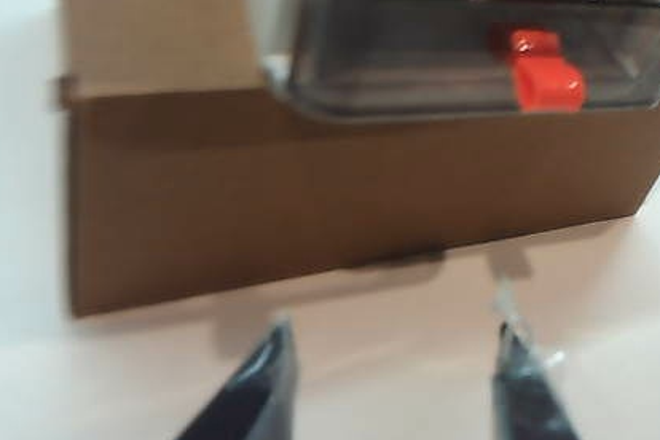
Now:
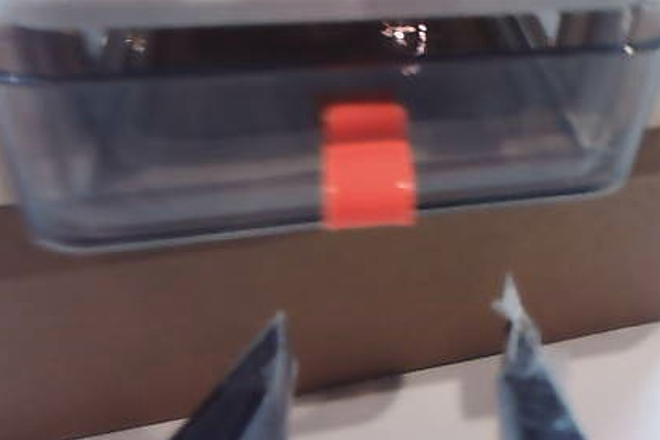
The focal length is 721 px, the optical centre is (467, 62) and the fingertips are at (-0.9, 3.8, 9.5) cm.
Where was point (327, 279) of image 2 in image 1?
[425, 169]
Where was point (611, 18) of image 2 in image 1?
out of view
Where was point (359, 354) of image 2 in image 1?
[420, 232]
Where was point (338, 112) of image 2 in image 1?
[522, 35]
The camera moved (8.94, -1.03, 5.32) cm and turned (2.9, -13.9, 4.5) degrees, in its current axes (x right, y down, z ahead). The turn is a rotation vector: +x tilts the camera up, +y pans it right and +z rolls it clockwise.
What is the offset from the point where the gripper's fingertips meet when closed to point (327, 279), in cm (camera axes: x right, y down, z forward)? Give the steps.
Match in image 1: (425, 169)
Lens distortion: small
Without the rotation = (425, 169) rotated by (-2.9, 13.9, -4.5) degrees = (612, 205)
Shift in x = 612 − 327 = 285 px
Pixels from centre = 612 − 467 = 145 px
Depth = (focal length × move right − pixels from centre × move ahead) ÷ shift = (721 × 8.94 − 145 × 5.32) ÷ 285 = (6445.74 − 771.4) ÷ 285 = 5674.34 ÷ 285 = 19.9 cm
Right of the camera = (x − centre x) × depth ÷ focal length = (327 − 467) × 19.9 ÷ 721 = -3.9 cm
Down from the camera = (y − centre y) × depth ÷ focal length = (279 − 62) × 19.9 ÷ 721 = 6.0 cm
Offset = (right, down, depth) − fingertips = (-3.9, 6.0, 19.9) − (-0.9, 3.8, 9.5) = (-3.0, 2.2, 10.4) cm
Is that point where the fingertips would close? no
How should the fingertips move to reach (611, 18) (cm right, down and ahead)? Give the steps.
Match in image 1: out of view, so can't triangulate
Depth ≈ 16.2 cm
Right of the camera = (x − centre x) × depth ÷ focal length = (611 − 467) × 16.2 ÷ 721 = 3.2 cm
Down from the camera = (y − centre y) × depth ÷ focal length = (18 − 62) × 16.2 ÷ 721 = -1.0 cm
Offset = (right, down, depth) − fingertips = (3.2, -1.0, 16.2) − (-0.9, 3.8, 9.5) = (4.1, -4.8, 6.7) cm
Is that point where the fingertips would close? no
